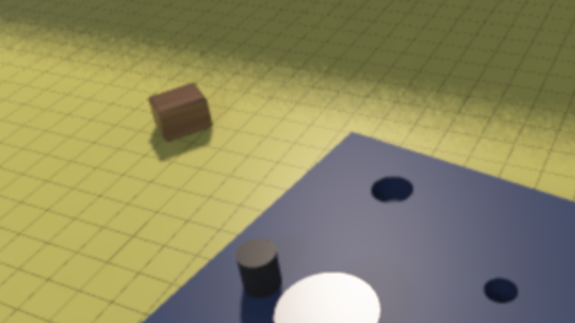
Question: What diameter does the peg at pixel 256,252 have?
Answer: 0.6 in

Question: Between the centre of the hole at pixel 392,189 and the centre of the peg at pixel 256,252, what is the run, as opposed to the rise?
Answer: 2.8 in

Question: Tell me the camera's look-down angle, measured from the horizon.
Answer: 36 degrees

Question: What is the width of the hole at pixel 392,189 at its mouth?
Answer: 0.7 in

